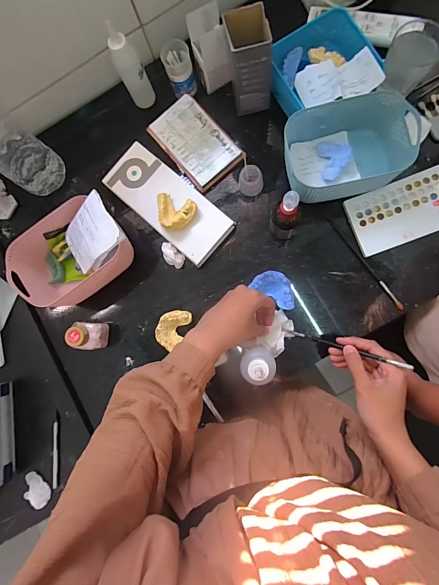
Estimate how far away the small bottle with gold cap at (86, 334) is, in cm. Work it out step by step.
Opposite edges: (64, 336), (108, 337)
True span ≈ 6.9 cm
Span in pixels = √((108 − 64)² + (337 − 336)²) = 44 px
Focal length ≈ 320 px
Distance from the camera = focal length × true span ÷ span in pixels = 320 × 6.9 ÷ 44 = 50.2 cm
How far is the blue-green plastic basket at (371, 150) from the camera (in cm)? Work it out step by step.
Opposite edges: (284, 163), (422, 129)
True span ≈ 20.8 cm
Span in pixels = √((422 − 284)² + (163 − 129)²) = 142 px
Distance from the camera = focal length × true span ÷ span in pixels = 320 × 20.8 ÷ 142 = 46.9 cm
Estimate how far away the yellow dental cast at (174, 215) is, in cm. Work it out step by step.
Opposite edges: (157, 211), (197, 211)
True span ≈ 6.1 cm
Span in pixels = 197 − 157 = 40 px
Distance from the camera = focal length × true span ÷ span in pixels = 320 × 6.1 ÷ 40 = 48.8 cm
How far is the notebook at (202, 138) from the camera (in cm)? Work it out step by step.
Opposite edges: (166, 109), (226, 175)
True span ≈ 14.8 cm
Span in pixels = √((226 − 166)² + (175 − 109)²) = 89 px
Distance from the camera = focal length × true span ÷ span in pixels = 320 × 14.8 ÷ 89 = 53.2 cm
